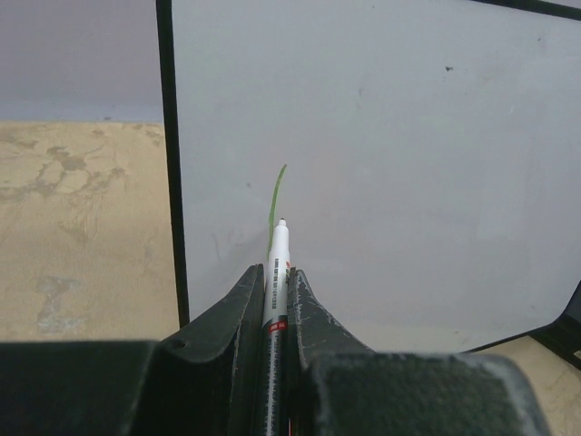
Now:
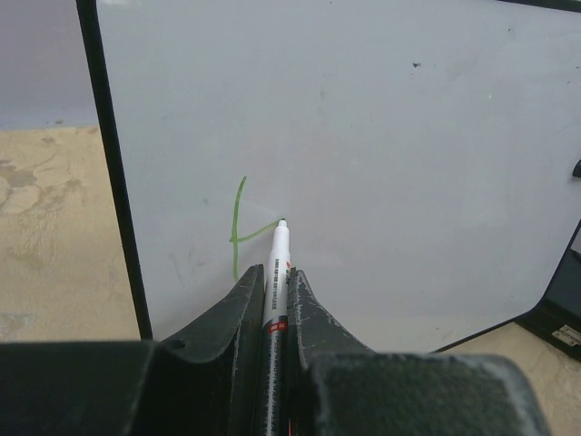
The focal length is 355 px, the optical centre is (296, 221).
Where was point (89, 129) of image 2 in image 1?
[134, 125]
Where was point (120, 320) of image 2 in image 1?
[152, 294]
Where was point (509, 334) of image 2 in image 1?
[528, 351]
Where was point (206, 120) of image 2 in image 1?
[254, 95]
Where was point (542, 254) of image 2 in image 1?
[562, 264]
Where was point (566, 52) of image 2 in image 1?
out of view
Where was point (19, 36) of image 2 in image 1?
[84, 40]
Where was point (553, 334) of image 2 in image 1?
[575, 354]
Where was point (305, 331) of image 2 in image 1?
on the gripper
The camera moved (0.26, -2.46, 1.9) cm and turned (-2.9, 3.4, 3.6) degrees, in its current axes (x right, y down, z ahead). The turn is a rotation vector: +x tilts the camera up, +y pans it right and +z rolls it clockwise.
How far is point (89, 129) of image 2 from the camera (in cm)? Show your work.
Same point in image 1: (134, 125)
Lens distortion: small
Without the rotation = (134, 125) rotated by (2.9, -3.4, -3.6) degrees = (99, 114)
Parallax in y = 114 − 129 = -15 px
Pixels from centre = 114 − 221 = -107 px
Depth = (focal length × move down − pixels from centre × move ahead) / parallax = (355 × (-2.46) − (-107) × 1.9) / (-15) = (-873.3 − (-203.3)) / (-15) = -670 / (-15) = 44.7 cm
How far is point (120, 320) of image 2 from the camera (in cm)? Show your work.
Same point in image 1: (152, 294)
Lens distortion: small
Without the rotation = (152, 294) rotated by (2.9, -3.4, -3.6) degrees = (133, 287)
Parallax in y = 287 − 320 = -33 px
Pixels from centre = 287 − 221 = 66 px
Depth = (focal length × move down − pixels from centre × move ahead) / parallax = (355 × (-2.46) − 66 × 1.9) / (-33) = (-873.3 − 125.4) / (-33) = -998.7 / (-33) = 30.3 cm
